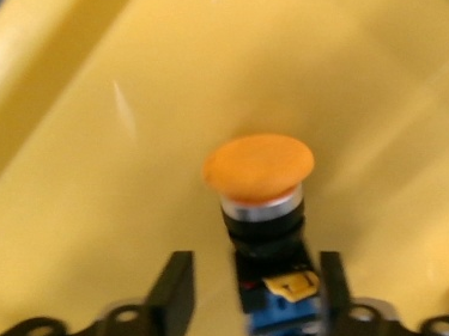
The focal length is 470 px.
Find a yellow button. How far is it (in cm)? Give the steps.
Location: (262, 178)
Endpoints: (206, 182), (312, 155)
Size in pixels = sqrt((312 - 206)^2 + (182 - 155)^2) = 109 px
Physical size ≈ 3.6 cm
Distance = focal length * physical size / size in pixels = 470 * 3.6 / 109 = 15.5 cm
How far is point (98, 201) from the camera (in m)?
0.176
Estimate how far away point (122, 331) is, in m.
0.110
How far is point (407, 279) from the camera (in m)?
0.207
